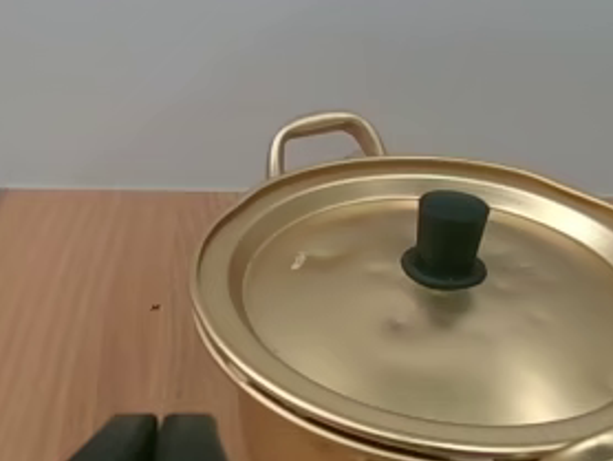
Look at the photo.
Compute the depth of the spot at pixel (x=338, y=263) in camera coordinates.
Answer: about 293 mm
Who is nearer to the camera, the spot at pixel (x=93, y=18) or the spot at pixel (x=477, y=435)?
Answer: the spot at pixel (x=477, y=435)
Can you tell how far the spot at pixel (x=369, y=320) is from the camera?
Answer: about 265 mm
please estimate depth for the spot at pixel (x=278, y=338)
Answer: about 261 mm
